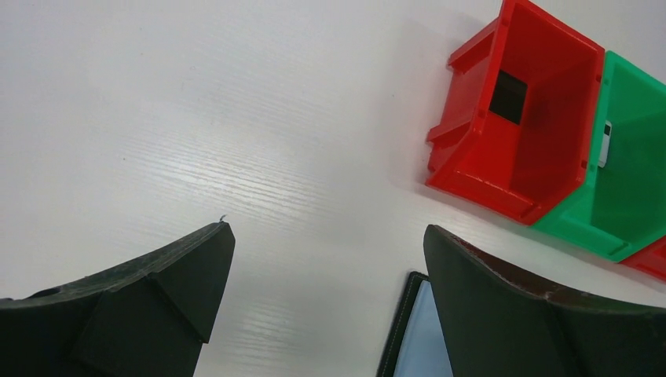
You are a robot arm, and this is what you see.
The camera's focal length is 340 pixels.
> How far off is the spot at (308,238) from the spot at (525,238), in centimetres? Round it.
24
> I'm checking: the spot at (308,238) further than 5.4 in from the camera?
Yes.
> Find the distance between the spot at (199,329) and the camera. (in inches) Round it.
5
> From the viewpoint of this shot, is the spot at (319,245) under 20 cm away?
No.
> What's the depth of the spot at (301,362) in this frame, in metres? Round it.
0.29
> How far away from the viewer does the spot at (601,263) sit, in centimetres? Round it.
40
